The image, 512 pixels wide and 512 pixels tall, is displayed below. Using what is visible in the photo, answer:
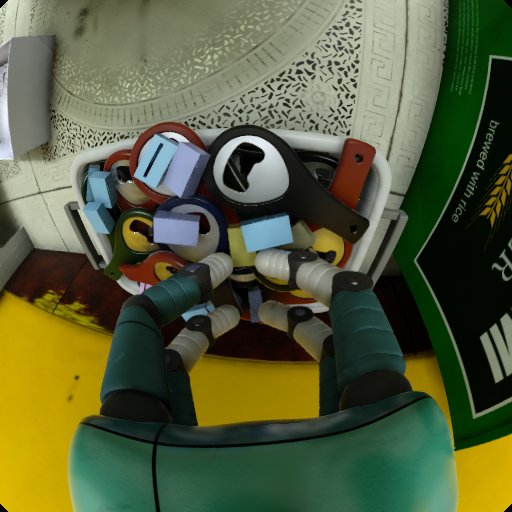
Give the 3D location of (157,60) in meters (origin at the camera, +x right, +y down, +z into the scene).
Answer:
(-0.092, -0.183, 0.126)

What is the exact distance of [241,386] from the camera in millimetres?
185

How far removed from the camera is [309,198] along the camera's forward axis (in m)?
0.116

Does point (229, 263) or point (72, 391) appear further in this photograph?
point (72, 391)

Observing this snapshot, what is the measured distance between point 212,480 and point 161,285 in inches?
3.17

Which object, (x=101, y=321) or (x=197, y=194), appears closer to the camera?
(x=197, y=194)

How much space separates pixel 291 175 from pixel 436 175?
16.4cm

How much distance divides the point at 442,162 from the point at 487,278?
115 mm

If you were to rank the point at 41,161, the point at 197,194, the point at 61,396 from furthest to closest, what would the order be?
1. the point at 41,161
2. the point at 61,396
3. the point at 197,194

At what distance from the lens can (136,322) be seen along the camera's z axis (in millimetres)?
61

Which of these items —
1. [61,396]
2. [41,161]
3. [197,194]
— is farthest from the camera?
[41,161]

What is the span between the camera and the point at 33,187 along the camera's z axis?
212 millimetres

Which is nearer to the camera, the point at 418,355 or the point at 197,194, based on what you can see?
the point at 197,194

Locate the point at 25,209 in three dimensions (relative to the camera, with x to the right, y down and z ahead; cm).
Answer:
(-46.0, -9.3, 24.2)

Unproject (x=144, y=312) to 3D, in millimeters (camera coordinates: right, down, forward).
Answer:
(-40, 20, 68)

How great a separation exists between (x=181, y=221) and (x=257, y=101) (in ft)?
0.441

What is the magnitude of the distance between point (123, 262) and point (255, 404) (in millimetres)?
185

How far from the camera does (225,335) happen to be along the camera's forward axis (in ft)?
0.718

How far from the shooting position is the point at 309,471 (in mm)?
18

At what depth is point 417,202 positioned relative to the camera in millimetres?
179

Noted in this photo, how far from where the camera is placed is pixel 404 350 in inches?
7.75

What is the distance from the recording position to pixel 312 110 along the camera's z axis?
0.159 metres

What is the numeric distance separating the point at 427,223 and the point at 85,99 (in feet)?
1.285
